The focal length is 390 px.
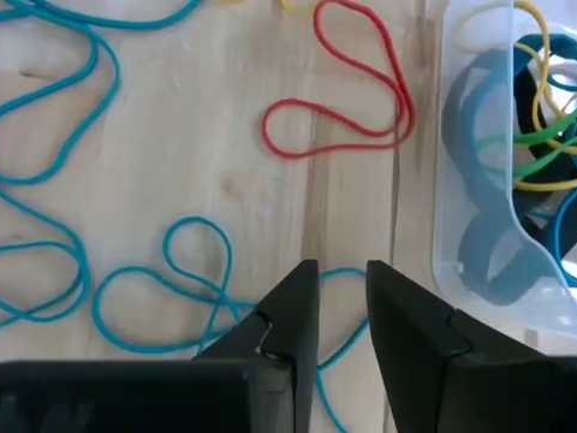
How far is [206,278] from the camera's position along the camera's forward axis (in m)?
0.164

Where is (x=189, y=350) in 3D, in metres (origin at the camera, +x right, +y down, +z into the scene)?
(-0.039, 0.053, 0.159)

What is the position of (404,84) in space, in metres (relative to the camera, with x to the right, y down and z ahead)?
(0.061, -0.069, 0.201)

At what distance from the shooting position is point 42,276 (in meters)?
0.152

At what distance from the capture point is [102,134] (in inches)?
6.48

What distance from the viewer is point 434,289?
18.6 centimetres

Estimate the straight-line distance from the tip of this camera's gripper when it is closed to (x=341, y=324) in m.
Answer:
0.072

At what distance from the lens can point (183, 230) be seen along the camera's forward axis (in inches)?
6.52

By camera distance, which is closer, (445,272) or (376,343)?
(376,343)

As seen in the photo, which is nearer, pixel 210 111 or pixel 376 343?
pixel 376 343

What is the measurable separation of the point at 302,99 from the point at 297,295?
0.128 meters

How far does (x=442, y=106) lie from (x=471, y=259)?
8.3 centimetres

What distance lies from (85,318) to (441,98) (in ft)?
0.638

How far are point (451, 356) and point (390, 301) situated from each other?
0.026 metres

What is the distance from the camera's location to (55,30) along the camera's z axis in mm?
167

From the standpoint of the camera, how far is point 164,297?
16.0cm

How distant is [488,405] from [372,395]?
133 mm

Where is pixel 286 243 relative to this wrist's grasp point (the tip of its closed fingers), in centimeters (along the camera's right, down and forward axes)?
(-1.8, -0.6, 6.6)

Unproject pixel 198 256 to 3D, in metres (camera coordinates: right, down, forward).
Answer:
(-0.037, 0.017, 0.165)

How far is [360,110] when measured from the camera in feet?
0.632

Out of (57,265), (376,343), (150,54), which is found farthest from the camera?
(150,54)

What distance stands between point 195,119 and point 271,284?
3.10 inches

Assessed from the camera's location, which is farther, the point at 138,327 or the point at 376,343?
the point at 138,327

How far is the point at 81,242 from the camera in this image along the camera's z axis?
156 mm

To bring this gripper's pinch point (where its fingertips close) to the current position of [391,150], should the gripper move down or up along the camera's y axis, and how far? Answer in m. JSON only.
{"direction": "up", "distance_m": 0.051}

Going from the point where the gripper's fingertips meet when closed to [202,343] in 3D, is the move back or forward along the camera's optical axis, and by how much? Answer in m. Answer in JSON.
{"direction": "forward", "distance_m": 0.052}

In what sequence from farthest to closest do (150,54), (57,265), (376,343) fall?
(150,54)
(57,265)
(376,343)
